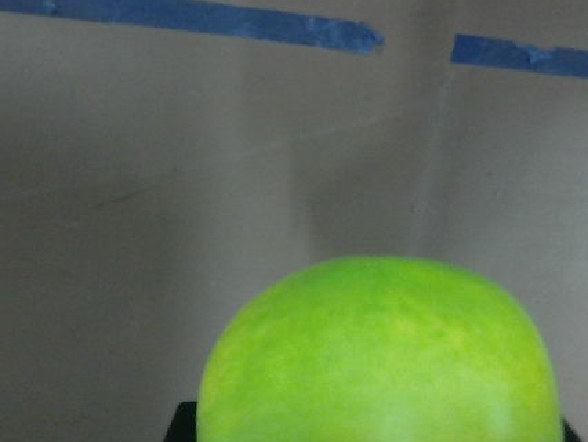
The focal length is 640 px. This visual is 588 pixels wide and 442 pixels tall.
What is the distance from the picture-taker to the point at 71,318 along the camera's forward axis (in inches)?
9.04

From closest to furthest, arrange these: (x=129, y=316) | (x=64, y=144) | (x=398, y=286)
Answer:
(x=398, y=286)
(x=64, y=144)
(x=129, y=316)

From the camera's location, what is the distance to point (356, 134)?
0.734 feet

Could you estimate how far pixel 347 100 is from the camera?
0.219 metres

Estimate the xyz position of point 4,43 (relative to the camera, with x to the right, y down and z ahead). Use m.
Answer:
(-0.089, -0.055, 0.199)

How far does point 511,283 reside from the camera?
0.253m

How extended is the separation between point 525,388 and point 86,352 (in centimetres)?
15.2

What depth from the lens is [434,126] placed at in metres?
0.227

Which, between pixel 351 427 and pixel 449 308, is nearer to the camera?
pixel 351 427

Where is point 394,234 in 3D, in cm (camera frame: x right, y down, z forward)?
(3.7, 0.5, 23.8)

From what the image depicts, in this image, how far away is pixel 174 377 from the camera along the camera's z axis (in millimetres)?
243

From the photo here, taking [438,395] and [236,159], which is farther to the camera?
[236,159]

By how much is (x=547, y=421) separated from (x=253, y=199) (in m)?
0.123

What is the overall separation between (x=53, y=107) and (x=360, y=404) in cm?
13.7

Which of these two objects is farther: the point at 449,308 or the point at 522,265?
the point at 522,265

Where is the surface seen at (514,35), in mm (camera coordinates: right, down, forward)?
(77, -65, 221)

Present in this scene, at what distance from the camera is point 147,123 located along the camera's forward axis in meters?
0.212

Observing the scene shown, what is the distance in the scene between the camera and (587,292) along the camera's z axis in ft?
0.849

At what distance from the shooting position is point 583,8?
22.2 centimetres

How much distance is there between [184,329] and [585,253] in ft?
0.524

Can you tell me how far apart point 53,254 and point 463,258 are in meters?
0.149

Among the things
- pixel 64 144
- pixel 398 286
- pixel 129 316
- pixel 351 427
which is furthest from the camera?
pixel 129 316

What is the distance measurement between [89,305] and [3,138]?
64 millimetres
